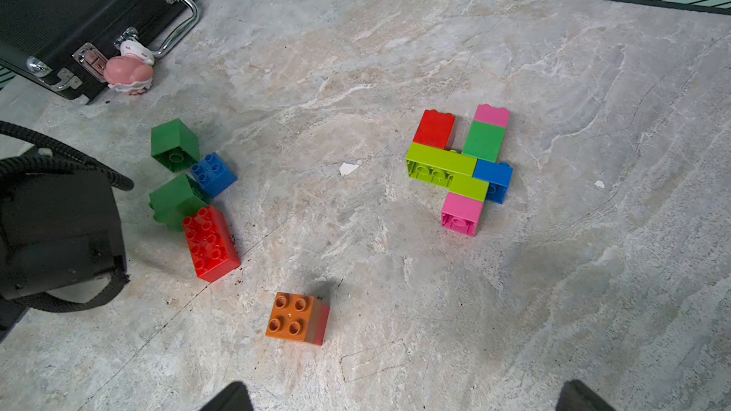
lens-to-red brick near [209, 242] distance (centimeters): 29
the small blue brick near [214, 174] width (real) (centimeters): 3
